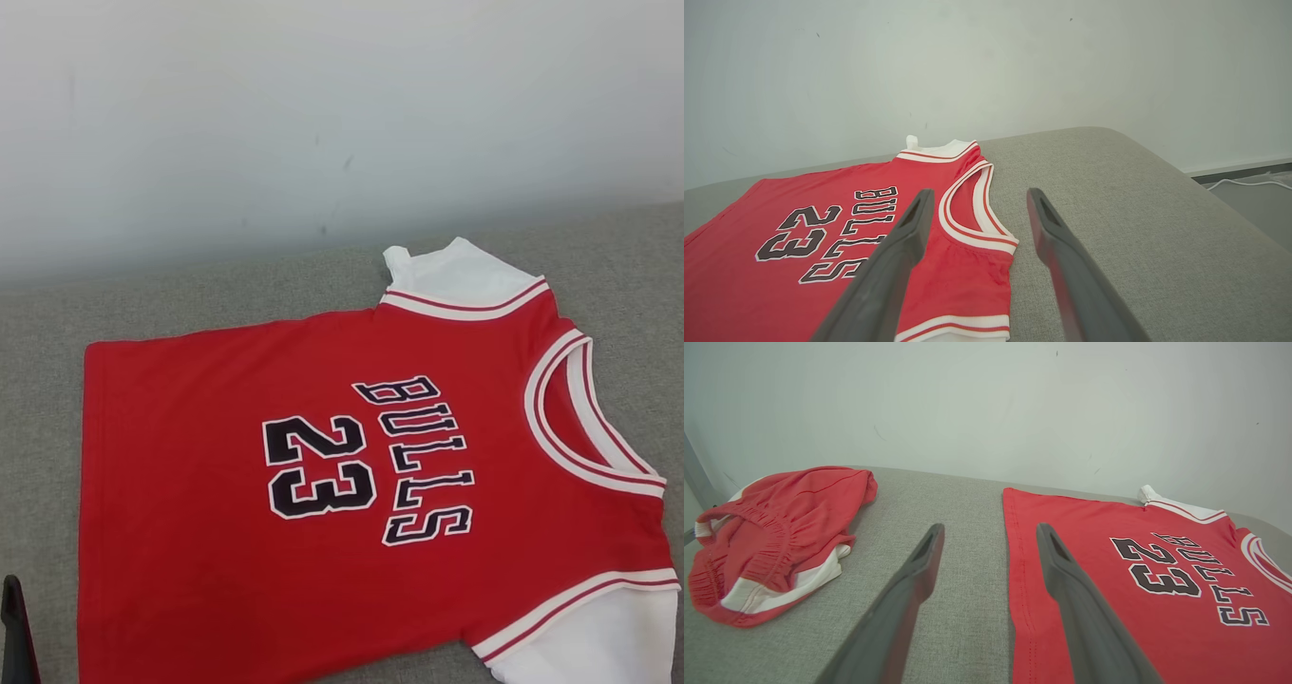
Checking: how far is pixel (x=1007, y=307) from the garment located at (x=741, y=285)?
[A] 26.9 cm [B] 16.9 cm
[A]
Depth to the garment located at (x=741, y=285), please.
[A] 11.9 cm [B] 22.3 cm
[B]
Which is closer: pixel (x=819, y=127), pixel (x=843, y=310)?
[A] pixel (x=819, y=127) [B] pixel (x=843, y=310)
[B]
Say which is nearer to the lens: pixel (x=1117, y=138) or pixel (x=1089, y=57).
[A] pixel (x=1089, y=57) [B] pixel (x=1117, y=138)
[B]
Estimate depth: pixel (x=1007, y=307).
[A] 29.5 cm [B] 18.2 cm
[B]
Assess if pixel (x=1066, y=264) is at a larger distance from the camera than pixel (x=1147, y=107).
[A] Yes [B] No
[B]
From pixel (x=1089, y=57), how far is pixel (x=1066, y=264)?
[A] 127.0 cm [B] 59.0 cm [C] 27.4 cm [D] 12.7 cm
[B]
